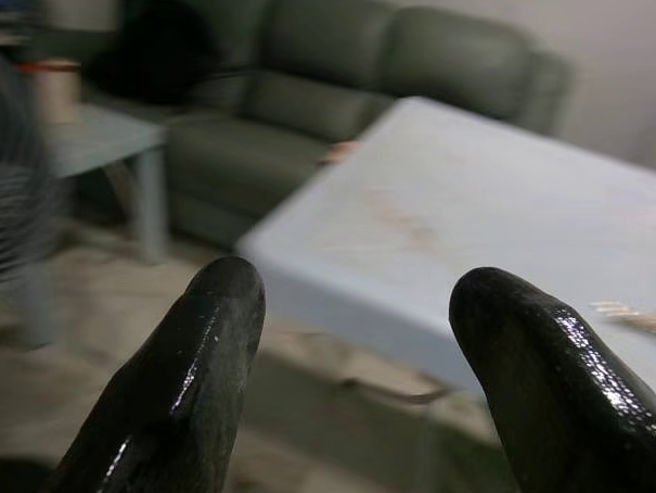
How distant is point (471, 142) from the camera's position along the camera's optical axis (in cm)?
75.5

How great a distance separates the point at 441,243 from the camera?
0.380 meters

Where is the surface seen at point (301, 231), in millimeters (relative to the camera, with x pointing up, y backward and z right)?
(12, -345, -20)

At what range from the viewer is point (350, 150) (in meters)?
0.553

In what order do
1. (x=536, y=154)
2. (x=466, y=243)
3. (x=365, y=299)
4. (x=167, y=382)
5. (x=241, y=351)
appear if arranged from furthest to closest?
(x=536, y=154) → (x=466, y=243) → (x=365, y=299) → (x=241, y=351) → (x=167, y=382)

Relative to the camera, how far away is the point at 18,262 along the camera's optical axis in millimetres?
433

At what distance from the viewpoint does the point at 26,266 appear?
44.3cm

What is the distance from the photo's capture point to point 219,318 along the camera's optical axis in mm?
72

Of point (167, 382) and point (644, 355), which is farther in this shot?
point (644, 355)

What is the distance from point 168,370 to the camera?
6.1cm

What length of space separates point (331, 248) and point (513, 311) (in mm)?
257

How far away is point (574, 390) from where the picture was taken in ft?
0.202

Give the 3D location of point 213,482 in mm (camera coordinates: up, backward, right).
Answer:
(-36, -67, -18)

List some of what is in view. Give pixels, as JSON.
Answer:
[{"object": "dark green sofa", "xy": [335, 84]}]

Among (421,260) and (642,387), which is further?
(421,260)

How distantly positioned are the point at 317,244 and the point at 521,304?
25.9cm

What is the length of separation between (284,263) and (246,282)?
214mm

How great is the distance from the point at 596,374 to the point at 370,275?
25.2cm
